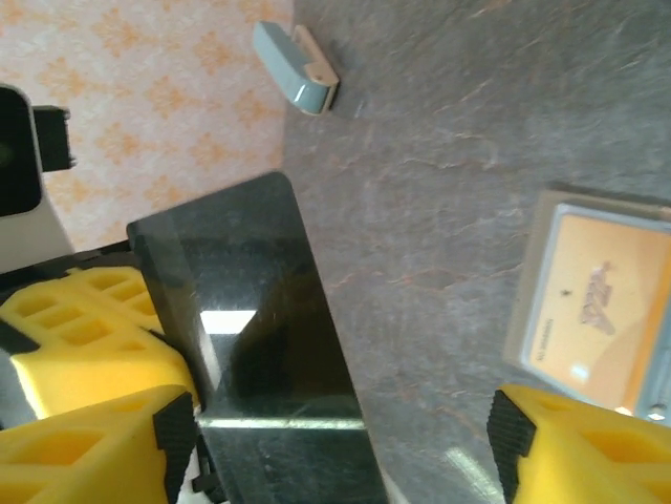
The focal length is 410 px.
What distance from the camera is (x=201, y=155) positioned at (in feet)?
2.015

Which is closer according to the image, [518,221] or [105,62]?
[518,221]

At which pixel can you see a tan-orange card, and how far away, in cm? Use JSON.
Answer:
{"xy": [592, 299], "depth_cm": 19.7}

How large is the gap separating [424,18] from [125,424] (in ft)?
1.126

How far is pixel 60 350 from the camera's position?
3.77 inches

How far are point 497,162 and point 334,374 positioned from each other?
21.9 centimetres

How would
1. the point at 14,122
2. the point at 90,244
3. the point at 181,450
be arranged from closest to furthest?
the point at 181,450 → the point at 14,122 → the point at 90,244

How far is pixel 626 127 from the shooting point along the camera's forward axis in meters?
0.193

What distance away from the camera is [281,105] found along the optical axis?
0.645m

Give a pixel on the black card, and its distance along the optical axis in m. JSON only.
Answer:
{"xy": [253, 316], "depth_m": 0.087}

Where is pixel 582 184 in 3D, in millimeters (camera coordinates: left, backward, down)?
(-127, -213, -34)

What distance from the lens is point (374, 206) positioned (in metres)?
0.389

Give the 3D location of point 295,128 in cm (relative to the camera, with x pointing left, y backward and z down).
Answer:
(6.1, -56.1, -16.4)

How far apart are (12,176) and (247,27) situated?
55.2cm

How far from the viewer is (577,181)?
21.5cm

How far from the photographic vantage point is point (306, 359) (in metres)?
0.086

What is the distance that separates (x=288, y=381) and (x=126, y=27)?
61.2 cm

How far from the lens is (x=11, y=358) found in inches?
3.64

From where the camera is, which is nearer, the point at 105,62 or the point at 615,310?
the point at 615,310
